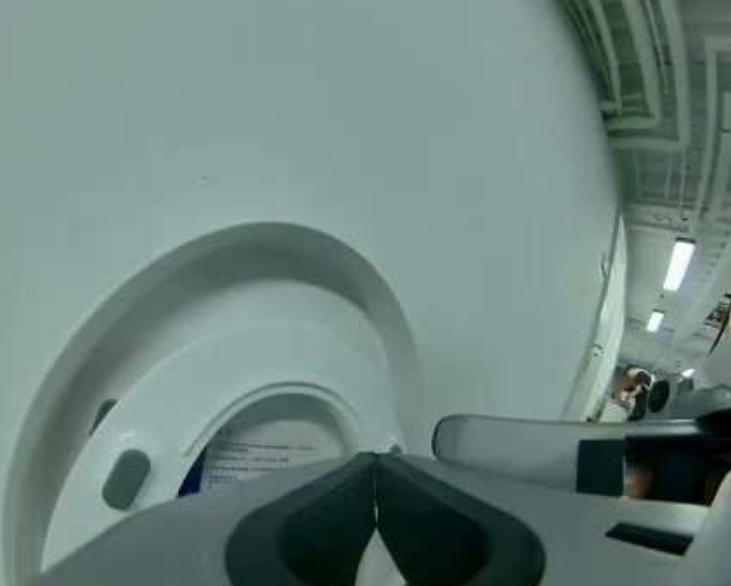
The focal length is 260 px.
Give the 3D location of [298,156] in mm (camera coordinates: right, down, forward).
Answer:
(-58, -120, 218)

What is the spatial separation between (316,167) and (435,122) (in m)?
0.195

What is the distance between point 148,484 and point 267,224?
211mm

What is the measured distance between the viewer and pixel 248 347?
192mm

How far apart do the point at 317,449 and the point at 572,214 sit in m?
0.992

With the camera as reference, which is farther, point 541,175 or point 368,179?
point 541,175

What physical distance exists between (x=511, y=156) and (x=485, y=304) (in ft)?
0.962

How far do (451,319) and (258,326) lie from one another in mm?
275

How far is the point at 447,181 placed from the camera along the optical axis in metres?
0.337

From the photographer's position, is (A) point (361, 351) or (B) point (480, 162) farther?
(B) point (480, 162)

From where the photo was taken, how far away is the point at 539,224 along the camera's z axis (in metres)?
0.552

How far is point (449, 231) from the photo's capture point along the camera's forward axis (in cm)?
35.0

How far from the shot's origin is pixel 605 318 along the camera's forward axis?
1.476 metres

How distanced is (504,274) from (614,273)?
5.897 ft

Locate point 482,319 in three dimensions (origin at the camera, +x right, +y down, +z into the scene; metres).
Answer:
(0.205, 0.044, 0.432)

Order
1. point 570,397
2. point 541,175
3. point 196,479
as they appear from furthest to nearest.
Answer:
point 570,397 → point 541,175 → point 196,479

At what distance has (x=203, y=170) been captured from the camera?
6.84 inches

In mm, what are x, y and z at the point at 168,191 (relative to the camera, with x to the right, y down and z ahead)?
(-140, -76, 160)

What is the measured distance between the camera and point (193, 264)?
0.520 ft

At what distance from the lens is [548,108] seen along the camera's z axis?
566 millimetres

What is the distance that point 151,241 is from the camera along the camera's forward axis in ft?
0.496

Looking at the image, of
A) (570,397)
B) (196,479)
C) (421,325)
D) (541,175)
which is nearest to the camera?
(196,479)

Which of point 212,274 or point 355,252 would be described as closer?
point 212,274
